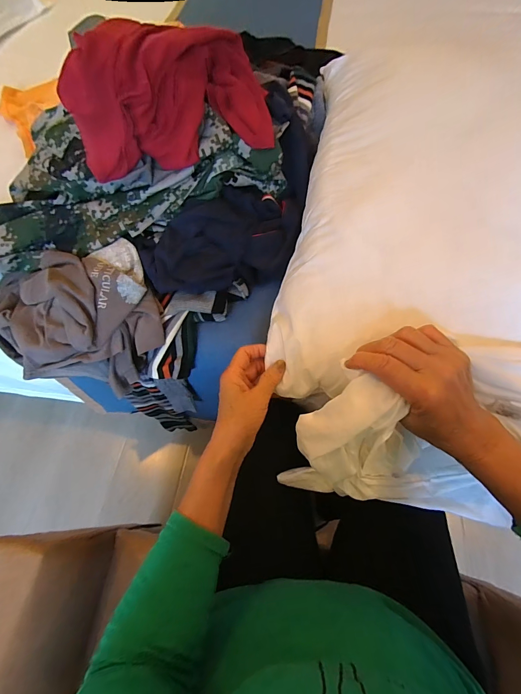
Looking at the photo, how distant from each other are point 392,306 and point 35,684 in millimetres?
588

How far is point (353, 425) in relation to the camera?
0.32 meters

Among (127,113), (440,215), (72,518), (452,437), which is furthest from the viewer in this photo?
(72,518)

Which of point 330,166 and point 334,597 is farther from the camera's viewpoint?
point 330,166

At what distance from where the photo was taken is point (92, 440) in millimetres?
1036

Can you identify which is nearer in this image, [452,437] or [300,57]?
[452,437]

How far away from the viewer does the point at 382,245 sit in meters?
0.36

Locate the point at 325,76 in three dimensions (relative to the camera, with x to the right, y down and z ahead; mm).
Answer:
(128, -538, 646)

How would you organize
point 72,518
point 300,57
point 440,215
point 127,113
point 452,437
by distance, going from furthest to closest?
point 72,518 → point 300,57 → point 127,113 → point 440,215 → point 452,437

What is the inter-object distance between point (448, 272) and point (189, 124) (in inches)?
15.43

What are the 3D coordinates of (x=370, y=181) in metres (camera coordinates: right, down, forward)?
(0.138, -0.208, 0.410)

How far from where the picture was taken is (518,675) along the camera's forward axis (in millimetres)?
389

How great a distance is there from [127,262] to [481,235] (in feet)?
1.50

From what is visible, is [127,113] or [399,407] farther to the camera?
[127,113]

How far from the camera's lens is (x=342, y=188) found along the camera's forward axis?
0.43m

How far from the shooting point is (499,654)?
41.7 centimetres

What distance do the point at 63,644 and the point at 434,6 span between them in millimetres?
1460

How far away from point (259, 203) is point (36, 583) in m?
0.58

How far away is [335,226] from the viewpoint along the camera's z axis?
1.319 ft

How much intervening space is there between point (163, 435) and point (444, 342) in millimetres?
895

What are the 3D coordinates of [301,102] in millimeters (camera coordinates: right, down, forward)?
(71, -427, 567)

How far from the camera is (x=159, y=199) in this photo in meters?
0.49

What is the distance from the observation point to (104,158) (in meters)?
0.45
